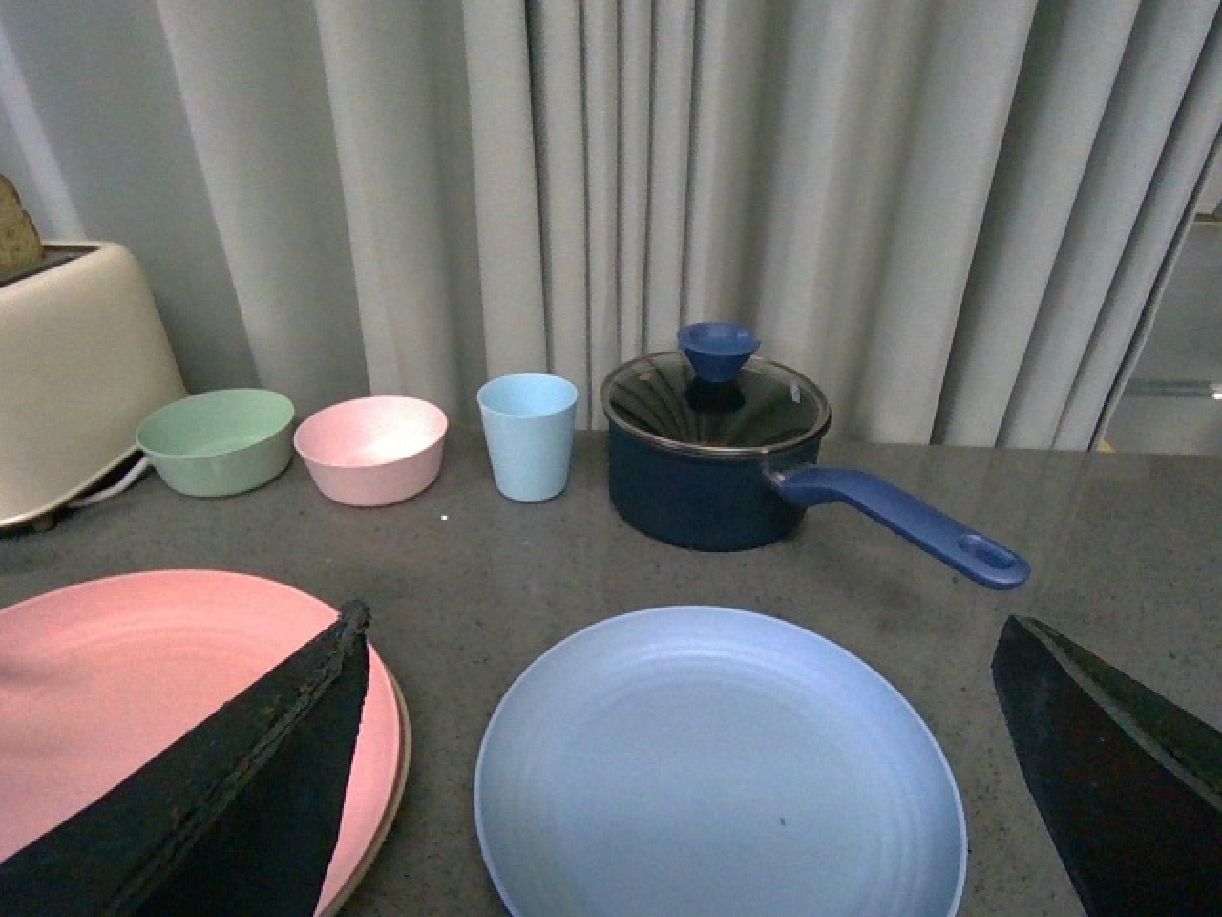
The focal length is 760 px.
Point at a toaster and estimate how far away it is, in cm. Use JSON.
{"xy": [58, 383], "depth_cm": 56.0}
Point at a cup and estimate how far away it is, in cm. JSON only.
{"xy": [529, 436], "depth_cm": 57.0}
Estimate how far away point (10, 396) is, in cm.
52.5
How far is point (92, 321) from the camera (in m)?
0.587
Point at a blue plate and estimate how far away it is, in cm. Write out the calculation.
Pixel: (715, 786)
Endpoints: (478, 761), (948, 761)
Apparent size = 948 - 478 = 470 px
Physical size: about 22.3 cm
Distance from the camera = focal length * physical size / apparent size = 760 * 22.3 / 470 = 36.1 cm
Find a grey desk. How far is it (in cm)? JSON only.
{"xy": [1129, 516], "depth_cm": 60.5}
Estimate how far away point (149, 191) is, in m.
0.644
